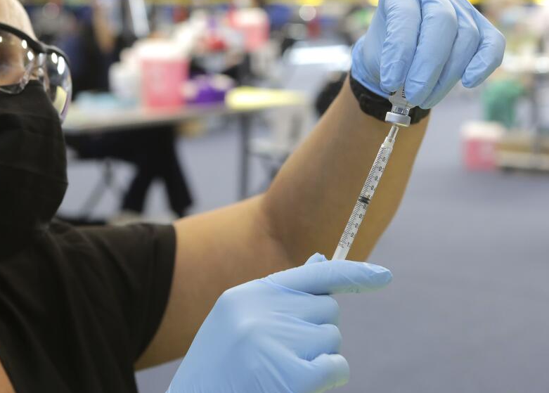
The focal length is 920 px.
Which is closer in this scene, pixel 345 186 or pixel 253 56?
pixel 345 186

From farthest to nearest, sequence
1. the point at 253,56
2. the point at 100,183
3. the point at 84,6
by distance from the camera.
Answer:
the point at 84,6 → the point at 253,56 → the point at 100,183

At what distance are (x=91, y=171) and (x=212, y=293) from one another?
19.1ft

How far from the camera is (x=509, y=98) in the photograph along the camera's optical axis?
670cm

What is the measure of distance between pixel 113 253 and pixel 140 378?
1.78 meters

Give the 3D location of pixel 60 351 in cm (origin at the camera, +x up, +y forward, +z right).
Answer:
(-22, 129, -30)

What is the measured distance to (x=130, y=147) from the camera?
500cm

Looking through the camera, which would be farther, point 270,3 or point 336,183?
point 270,3

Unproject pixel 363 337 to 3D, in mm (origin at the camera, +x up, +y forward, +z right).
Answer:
(-544, 3577, 342)

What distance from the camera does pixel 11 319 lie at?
129 cm

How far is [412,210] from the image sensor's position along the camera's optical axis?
18.6ft

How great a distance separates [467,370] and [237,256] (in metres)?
2.06

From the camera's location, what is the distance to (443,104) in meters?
10.1

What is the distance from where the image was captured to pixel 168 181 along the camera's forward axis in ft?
16.6

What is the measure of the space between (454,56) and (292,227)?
15.9 inches

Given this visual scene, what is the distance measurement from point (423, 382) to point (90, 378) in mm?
2068

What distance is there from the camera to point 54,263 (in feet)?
4.42

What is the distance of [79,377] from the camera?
128 cm

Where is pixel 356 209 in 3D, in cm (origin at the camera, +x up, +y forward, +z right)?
(-1, 108, 10)

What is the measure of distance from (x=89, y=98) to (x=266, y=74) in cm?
424

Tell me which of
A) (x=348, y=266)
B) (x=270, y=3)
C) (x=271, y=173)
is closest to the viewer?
(x=348, y=266)

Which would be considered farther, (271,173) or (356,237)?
(271,173)

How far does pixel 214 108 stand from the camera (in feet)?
14.6
